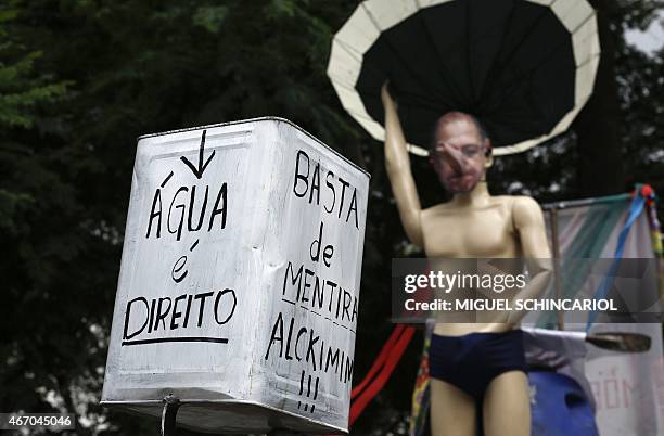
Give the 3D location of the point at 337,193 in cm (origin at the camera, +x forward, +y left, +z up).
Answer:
(324, -2, 7)

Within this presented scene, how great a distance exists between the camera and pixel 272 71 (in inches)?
302

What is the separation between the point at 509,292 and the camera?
5.29 m

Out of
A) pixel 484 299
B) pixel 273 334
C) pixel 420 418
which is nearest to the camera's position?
pixel 273 334

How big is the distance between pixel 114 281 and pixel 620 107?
4.92 m

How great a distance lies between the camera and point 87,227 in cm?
870

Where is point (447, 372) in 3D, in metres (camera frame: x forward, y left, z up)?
(5.25, -0.56, -0.75)

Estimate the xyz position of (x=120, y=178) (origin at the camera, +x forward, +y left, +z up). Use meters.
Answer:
(8.91, 1.73, 0.32)

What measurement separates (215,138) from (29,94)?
12.4 feet

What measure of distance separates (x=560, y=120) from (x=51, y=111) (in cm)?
398

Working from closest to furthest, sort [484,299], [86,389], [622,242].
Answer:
[484,299]
[622,242]
[86,389]

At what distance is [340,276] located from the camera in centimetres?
323

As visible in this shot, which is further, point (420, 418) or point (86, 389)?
point (86, 389)

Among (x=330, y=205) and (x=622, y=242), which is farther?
(x=622, y=242)

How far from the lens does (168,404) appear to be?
2.82m

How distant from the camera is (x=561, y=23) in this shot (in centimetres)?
580

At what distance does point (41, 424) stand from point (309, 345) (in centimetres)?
221

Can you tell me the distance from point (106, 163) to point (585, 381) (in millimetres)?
4087

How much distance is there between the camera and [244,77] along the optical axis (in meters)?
7.68

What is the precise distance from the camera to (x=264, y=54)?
25.1ft

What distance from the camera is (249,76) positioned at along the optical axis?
25.2ft

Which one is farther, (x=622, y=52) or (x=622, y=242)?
(x=622, y=52)

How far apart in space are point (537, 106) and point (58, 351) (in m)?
4.47
